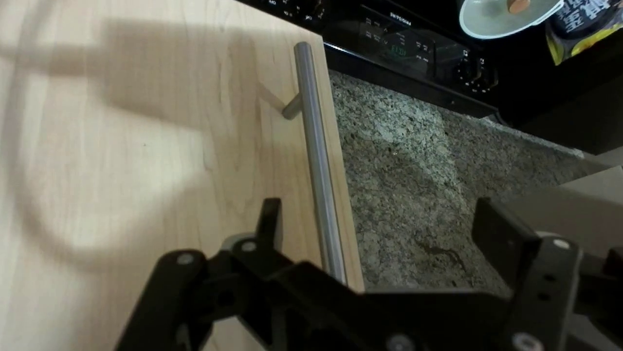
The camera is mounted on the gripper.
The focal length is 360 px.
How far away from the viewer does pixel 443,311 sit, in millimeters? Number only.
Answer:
89
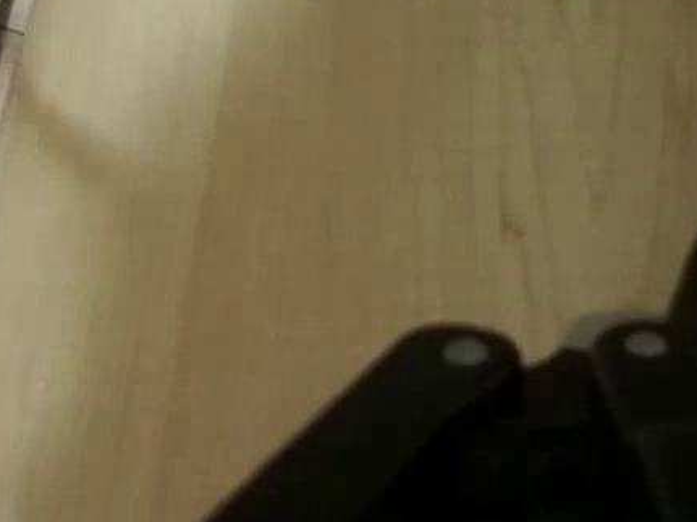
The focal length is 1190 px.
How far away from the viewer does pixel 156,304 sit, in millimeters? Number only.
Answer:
254
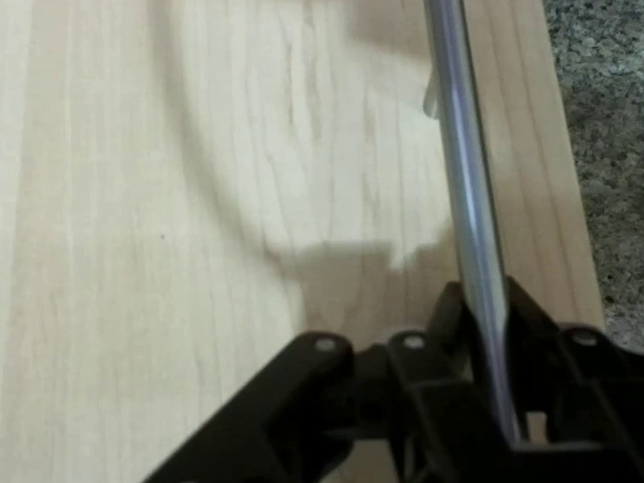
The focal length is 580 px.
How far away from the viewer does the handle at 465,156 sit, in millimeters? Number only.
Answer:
155
